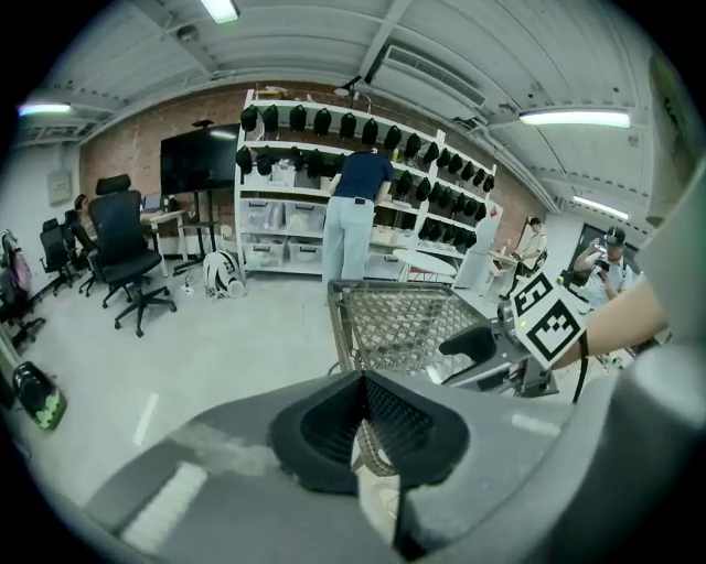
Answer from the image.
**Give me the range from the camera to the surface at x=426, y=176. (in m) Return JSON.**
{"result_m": 1.499}

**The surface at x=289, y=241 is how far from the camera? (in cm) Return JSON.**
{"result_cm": 162.3}

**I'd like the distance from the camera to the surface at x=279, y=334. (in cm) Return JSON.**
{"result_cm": 116.0}

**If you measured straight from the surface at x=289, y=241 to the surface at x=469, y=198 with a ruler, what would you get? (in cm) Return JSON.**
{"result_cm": 221.4}

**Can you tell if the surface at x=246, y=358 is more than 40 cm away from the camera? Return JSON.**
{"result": true}

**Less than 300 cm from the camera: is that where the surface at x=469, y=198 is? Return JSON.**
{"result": true}

